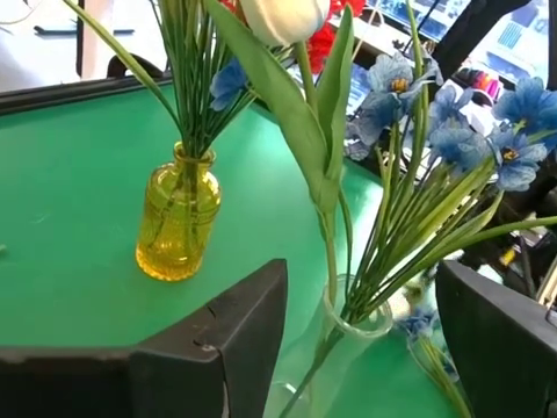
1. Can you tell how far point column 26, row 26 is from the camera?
2.705 metres.
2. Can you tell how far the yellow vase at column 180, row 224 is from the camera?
0.335 metres.
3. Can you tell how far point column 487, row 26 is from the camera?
0.516 metres.
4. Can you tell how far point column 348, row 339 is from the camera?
0.220 metres.
